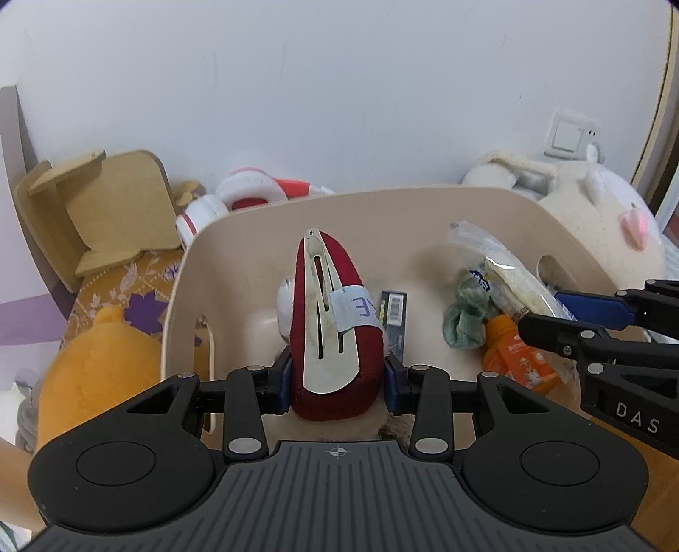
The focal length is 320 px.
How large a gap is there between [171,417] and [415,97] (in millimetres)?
405

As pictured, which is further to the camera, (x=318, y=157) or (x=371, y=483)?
(x=318, y=157)

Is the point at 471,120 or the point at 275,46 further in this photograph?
the point at 471,120

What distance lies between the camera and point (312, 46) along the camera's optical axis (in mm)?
279

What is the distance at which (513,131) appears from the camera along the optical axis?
39.3 centimetres

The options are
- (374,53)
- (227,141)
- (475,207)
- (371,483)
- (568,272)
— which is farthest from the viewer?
(227,141)

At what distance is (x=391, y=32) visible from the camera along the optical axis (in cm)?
27.9

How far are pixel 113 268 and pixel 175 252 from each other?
98 mm

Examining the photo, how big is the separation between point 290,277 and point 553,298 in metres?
0.200

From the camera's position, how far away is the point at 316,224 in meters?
0.242

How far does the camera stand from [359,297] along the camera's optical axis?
0.443 ft

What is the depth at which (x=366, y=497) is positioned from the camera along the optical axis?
4.7 cm

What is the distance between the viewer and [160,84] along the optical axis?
0.868 feet

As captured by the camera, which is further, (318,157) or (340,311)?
(318,157)

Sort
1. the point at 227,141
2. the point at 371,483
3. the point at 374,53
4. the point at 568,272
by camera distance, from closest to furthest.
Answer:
the point at 371,483 < the point at 568,272 < the point at 374,53 < the point at 227,141

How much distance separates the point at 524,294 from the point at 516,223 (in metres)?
0.145

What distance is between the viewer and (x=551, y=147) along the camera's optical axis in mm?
419

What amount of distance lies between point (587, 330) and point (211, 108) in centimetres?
39.1

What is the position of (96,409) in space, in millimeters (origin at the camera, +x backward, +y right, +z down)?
(-123, -131, 71)

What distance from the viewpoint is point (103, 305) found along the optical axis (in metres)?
0.300

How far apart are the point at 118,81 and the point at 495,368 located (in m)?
0.487

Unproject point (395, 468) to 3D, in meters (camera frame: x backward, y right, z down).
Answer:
(-0.054, 0.011, 0.038)

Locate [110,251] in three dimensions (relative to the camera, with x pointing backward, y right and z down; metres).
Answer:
(-0.349, -0.312, -0.038)
